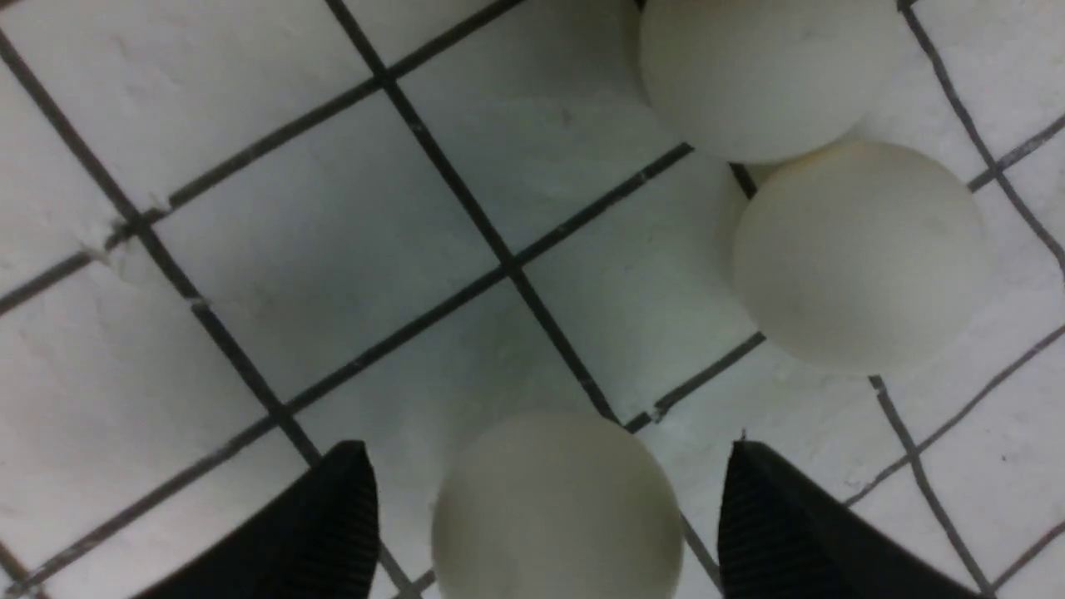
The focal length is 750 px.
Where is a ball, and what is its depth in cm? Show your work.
Location: (863, 273)
Edge pixels: (833, 147), (886, 371)
Size in the image = √((886 − 833)² + (371 − 147)²) = 230 px
Real size ≈ 4.1 cm
Distance = focal length × real size ÷ size in the image = 750 × 4.1 ÷ 230 = 13.4 cm
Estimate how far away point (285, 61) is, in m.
0.130
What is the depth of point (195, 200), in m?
0.128
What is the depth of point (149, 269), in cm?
12.8
